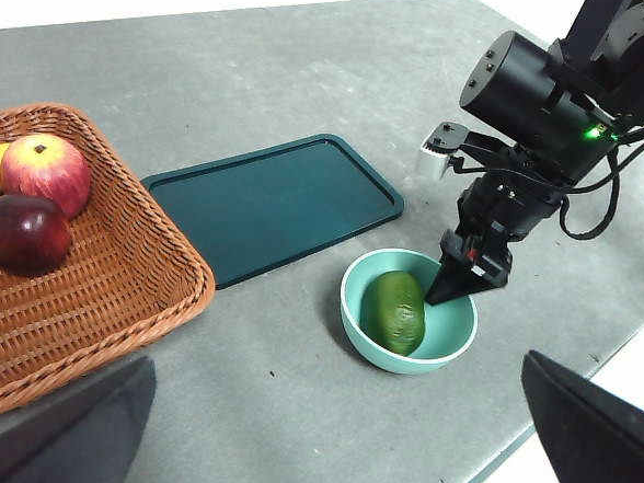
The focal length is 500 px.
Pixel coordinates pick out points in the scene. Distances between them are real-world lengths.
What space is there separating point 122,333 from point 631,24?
0.400 m

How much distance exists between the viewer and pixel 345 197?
0.584 meters

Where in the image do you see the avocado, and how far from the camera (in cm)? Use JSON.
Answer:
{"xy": [393, 309], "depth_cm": 42.3}

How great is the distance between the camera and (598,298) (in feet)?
1.790

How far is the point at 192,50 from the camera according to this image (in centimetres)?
75.4

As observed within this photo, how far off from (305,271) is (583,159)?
0.266m

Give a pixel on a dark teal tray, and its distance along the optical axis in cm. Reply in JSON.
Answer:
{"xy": [274, 203], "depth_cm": 55.6}

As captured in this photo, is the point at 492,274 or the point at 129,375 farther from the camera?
the point at 492,274

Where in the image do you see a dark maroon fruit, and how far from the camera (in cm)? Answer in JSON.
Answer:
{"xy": [25, 231], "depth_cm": 39.0}

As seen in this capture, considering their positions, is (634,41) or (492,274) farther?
(492,274)

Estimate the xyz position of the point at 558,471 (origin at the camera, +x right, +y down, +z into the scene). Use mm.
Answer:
(50, 49, 104)

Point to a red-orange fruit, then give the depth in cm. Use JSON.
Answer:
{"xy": [45, 172], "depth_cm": 42.5}

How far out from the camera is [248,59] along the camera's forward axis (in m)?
0.768

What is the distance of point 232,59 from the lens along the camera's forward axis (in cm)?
75.9

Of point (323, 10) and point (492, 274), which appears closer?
point (492, 274)

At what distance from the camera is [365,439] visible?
0.390 meters

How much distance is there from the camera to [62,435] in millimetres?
89

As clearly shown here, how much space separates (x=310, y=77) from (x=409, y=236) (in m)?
0.339

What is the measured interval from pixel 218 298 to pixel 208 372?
0.246 ft

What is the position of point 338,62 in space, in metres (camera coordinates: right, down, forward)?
(0.028, -0.291, 0.814)

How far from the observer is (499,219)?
417mm

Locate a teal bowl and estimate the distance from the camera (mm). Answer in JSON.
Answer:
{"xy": [415, 367], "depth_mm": 397}

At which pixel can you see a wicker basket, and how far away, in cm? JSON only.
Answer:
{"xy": [114, 280], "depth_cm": 43.8}
